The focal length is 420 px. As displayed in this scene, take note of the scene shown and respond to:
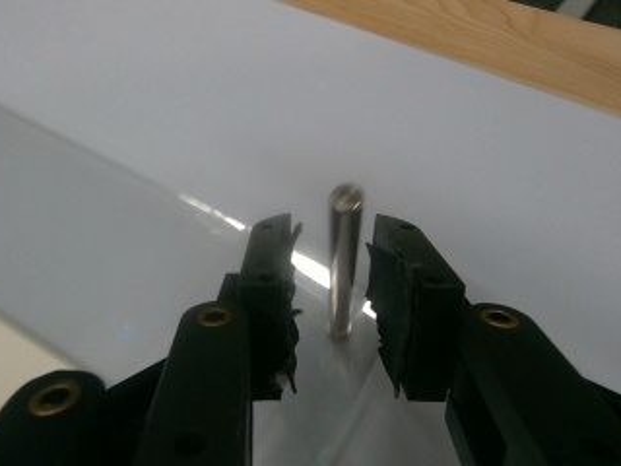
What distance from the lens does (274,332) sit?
7.9 cm

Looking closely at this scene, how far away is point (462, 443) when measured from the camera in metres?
0.071

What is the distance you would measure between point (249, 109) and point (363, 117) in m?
0.051

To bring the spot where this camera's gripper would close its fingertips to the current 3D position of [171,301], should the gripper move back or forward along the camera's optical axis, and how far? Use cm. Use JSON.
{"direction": "forward", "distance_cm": 2.8}

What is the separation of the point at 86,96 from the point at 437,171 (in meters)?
0.169

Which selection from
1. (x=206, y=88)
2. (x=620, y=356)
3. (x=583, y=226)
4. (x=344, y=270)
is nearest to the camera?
(x=344, y=270)

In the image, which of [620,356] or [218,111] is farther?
[218,111]

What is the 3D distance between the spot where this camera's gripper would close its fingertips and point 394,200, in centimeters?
5.4

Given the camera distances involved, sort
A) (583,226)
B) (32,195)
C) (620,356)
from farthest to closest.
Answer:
1. (32,195)
2. (583,226)
3. (620,356)

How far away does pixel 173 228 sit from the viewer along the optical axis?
156 mm

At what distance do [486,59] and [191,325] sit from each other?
0.216 meters

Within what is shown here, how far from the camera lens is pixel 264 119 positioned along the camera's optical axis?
0.183m

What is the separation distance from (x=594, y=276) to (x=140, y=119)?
0.187m

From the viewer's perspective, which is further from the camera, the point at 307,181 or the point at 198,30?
the point at 198,30

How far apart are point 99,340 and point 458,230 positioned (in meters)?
0.126

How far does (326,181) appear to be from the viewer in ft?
0.533

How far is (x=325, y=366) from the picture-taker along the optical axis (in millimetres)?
126

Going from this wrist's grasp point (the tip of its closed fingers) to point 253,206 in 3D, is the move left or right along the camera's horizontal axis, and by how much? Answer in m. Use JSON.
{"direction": "left", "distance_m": 0.025}

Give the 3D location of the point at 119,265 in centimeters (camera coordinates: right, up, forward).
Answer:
(-6.9, -1.2, 14.9)

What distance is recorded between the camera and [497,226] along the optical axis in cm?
14.7

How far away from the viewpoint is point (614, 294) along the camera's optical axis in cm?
13.2

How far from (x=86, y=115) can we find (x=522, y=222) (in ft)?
0.628

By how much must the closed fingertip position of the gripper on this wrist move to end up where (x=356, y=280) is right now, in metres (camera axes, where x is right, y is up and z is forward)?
(0.010, -0.008, 0.017)

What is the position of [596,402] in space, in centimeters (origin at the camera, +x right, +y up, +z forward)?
(3.6, -2.1, 5.5)

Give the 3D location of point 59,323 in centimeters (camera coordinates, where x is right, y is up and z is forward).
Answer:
(-8.6, -3.1, 13.9)

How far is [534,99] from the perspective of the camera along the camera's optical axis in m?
0.177

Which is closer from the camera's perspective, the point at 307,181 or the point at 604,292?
the point at 604,292
